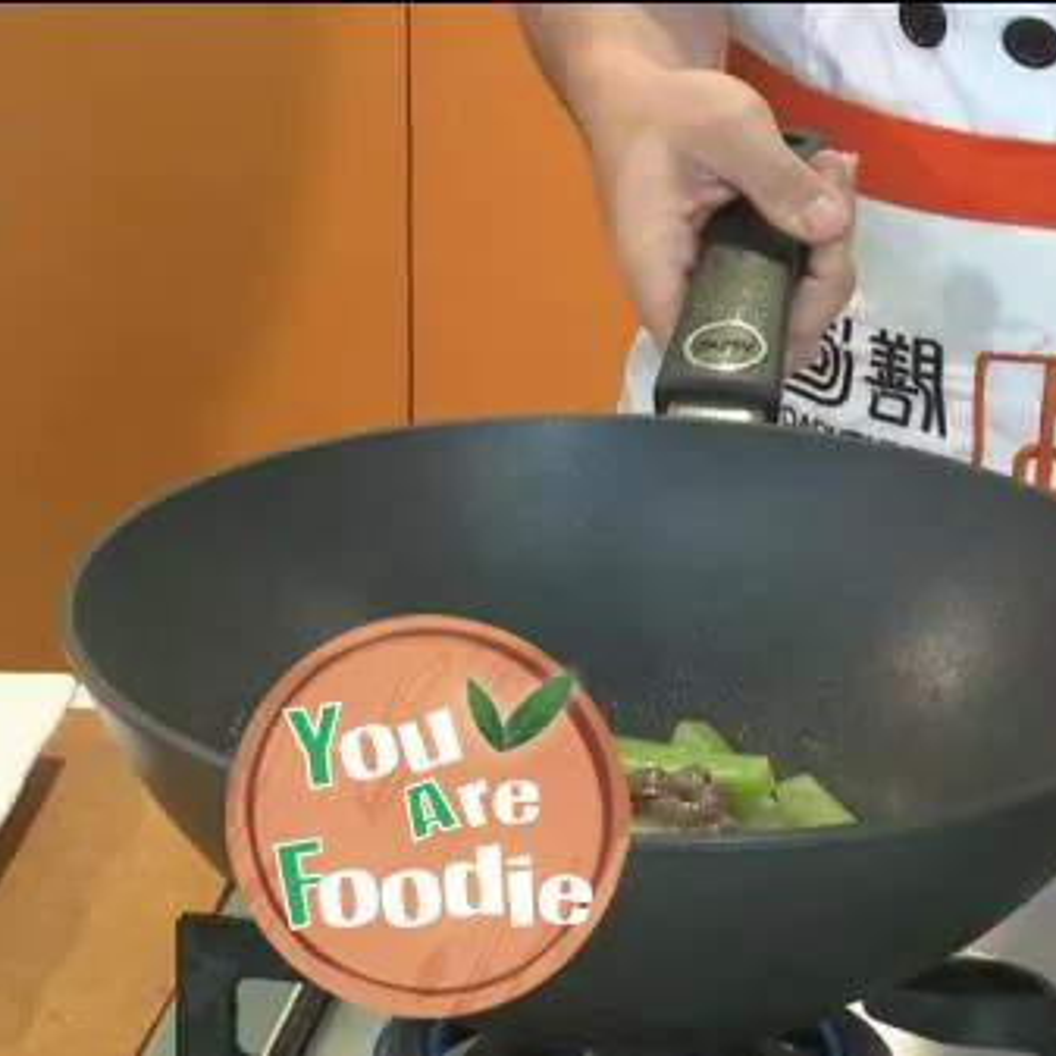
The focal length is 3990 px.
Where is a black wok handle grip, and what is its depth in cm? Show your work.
Pixel: (734, 314)
Opposite edges: (706, 415), (788, 133)
Size in the image = √((788 - 706)² + (415 - 133)²) = 294 px
Actual size ≈ 9.6 cm
Distance = focal length · actual size / size in the image = 3990 · 9.6 / 294 = 130.3 cm
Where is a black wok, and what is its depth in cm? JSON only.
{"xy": [690, 622], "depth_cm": 126.3}
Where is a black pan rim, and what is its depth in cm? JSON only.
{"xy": [684, 847], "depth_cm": 97.2}
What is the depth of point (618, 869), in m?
0.98
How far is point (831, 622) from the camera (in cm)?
124.2
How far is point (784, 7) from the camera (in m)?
1.54
